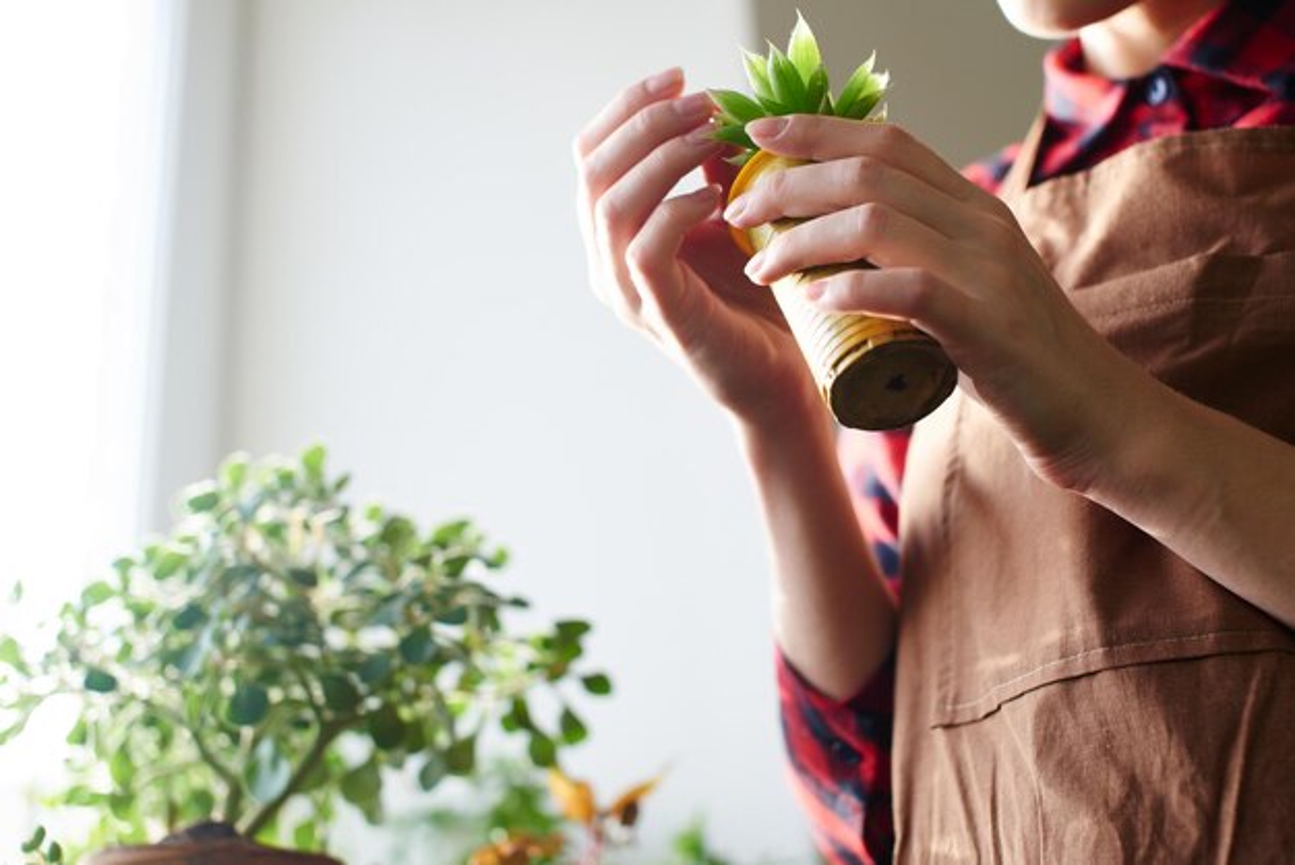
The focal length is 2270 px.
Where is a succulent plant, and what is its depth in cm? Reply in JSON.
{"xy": [795, 90], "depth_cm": 84.9}
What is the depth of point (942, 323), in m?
0.773
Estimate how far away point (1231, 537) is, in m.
0.849
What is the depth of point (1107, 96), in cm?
107.6
